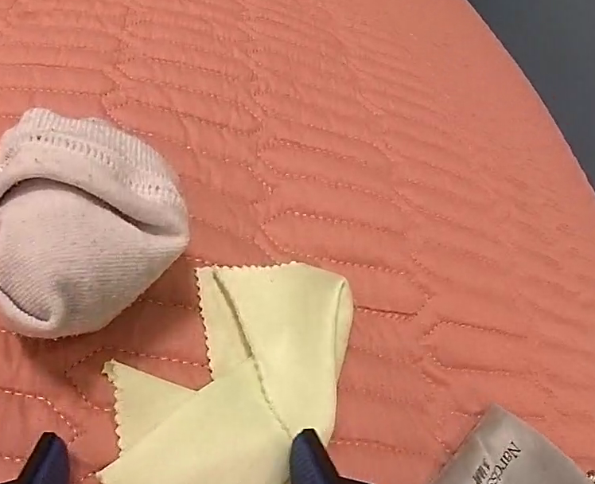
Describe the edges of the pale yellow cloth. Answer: The edges of the pale yellow cloth are cut in a small zigzag pattern.
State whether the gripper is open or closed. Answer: The gripper is open, with its two dark fingertips well apart.
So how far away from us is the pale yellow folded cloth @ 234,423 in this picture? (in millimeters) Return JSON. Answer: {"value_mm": 127}
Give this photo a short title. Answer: Sock and yellow cloth on a quilt
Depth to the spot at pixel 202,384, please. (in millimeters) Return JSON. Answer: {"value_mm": 135}
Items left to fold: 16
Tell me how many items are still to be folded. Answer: There are 16 items left to fold.
